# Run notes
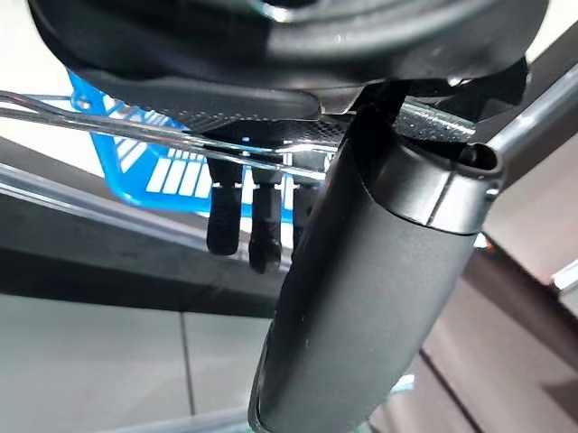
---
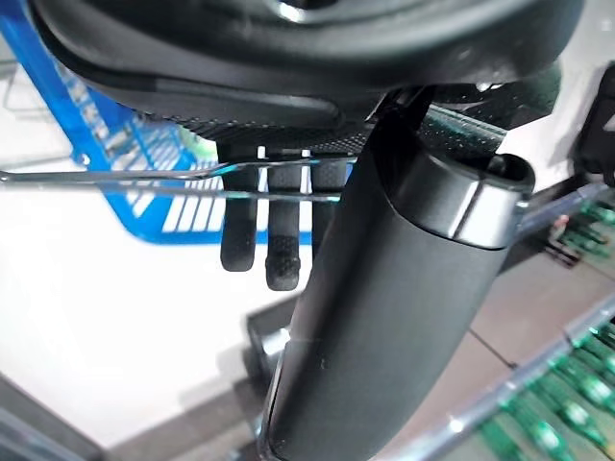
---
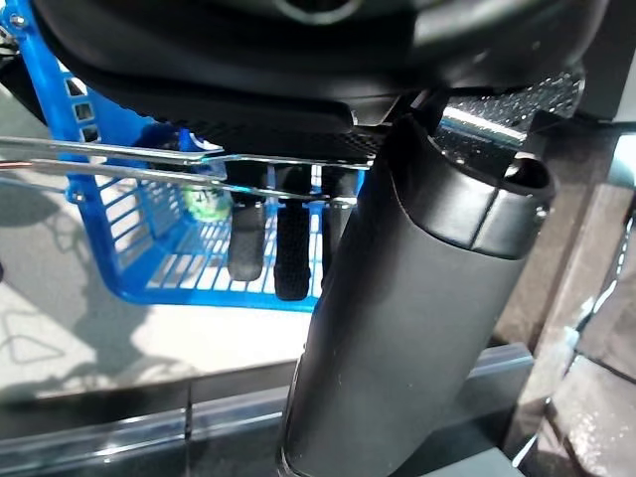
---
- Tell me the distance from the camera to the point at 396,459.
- roughly 109 mm
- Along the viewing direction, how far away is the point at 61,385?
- roughly 561 mm
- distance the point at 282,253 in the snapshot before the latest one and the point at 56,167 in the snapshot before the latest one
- roughly 648 mm
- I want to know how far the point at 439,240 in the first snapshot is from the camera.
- roughly 78 mm
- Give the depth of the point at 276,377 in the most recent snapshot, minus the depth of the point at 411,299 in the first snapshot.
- 586 mm
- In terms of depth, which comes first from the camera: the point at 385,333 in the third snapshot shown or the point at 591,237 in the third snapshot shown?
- the point at 385,333 in the third snapshot shown
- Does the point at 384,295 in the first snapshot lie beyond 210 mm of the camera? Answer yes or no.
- no
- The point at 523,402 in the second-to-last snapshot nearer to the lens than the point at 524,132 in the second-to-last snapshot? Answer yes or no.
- yes
